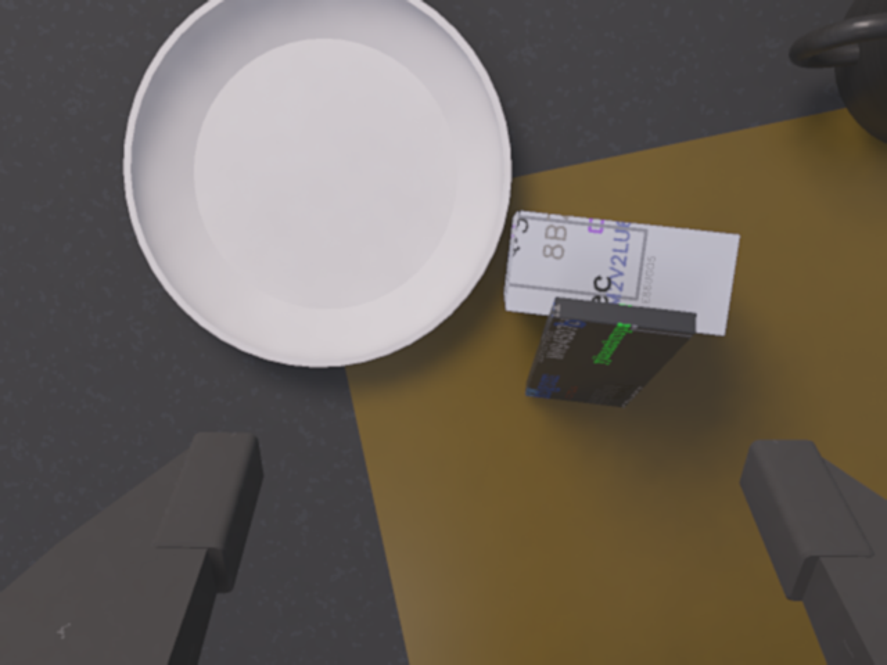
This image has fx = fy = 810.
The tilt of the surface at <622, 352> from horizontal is 66 degrees.
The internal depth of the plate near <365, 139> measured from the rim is 0.022m.
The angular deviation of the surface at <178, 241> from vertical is 52 degrees.
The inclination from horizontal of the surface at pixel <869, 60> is 90 degrees.
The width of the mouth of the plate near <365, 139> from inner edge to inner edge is 0.184m.
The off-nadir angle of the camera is 8 degrees.
